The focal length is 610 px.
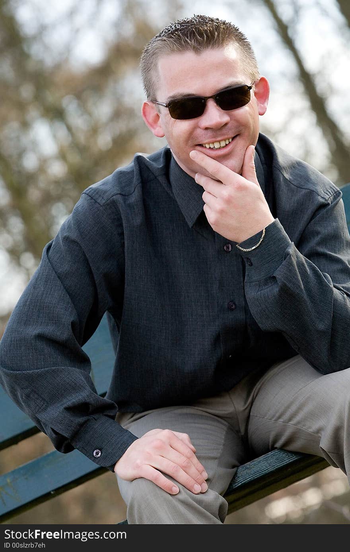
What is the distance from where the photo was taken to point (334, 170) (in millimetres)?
7945

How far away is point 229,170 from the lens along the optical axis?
2.04m

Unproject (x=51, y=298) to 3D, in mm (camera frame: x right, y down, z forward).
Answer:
(-418, 76, 2072)

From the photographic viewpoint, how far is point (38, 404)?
1.95m

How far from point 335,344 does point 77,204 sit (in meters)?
1.09

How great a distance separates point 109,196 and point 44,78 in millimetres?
6795

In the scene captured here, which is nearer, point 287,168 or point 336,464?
point 336,464

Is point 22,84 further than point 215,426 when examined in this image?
Yes

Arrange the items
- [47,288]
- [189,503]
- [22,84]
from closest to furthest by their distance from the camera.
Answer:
[189,503], [47,288], [22,84]

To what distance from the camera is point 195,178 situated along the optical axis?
2.18m

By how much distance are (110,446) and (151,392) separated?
1.34 feet

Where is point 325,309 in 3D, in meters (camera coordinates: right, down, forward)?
(0.48, 0.11, 1.96)

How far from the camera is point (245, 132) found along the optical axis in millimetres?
2211

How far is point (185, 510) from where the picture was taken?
1623 mm

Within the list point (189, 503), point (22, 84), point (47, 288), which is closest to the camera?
point (189, 503)

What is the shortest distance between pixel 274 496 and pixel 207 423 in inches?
272

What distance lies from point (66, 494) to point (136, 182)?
7.79 meters

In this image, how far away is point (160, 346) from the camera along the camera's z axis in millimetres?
2234

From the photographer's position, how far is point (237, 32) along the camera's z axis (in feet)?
7.61

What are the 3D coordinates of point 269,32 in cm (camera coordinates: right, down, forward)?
(121, -314, 790)

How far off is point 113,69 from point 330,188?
6.69 m

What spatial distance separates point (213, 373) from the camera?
2211mm

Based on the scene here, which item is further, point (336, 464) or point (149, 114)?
point (149, 114)
